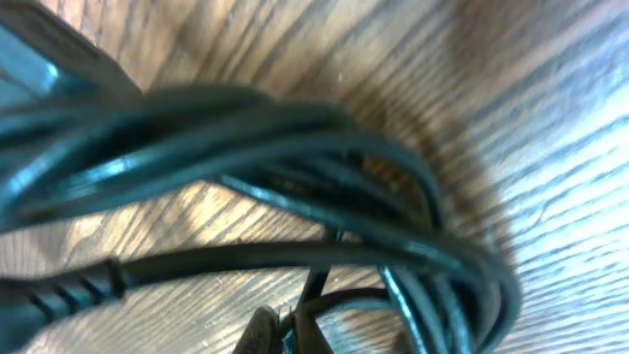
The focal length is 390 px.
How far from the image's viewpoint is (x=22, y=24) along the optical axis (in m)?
0.071

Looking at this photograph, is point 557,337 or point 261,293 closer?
point 557,337

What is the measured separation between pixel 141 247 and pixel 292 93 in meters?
0.107

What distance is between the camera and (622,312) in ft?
0.313

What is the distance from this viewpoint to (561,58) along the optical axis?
7.4cm

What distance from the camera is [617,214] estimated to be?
85mm

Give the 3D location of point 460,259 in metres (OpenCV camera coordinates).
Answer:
(0.029, 0.017, 0.079)

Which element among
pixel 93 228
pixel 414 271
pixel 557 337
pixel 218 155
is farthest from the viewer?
pixel 93 228

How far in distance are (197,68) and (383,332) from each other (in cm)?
10.2

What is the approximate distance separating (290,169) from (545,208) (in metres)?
0.060

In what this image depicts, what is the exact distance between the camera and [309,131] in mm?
66

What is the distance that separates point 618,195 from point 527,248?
0.072 ft

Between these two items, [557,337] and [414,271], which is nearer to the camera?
[414,271]

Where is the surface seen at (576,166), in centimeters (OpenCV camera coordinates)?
(5.4, -0.2, 8.3)

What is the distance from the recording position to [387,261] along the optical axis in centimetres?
7.4

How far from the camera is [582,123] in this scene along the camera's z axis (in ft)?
0.257

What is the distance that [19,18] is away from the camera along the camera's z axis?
0.237 ft

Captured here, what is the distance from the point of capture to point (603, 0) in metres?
0.068

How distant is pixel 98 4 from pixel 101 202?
78mm

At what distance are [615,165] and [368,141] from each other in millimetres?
51

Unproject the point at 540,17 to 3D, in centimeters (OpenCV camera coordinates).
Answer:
(4.0, -2.9, 7.3)

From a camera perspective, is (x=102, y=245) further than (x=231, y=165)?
Yes

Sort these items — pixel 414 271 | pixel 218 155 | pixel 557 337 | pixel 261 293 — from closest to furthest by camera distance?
pixel 218 155
pixel 414 271
pixel 557 337
pixel 261 293
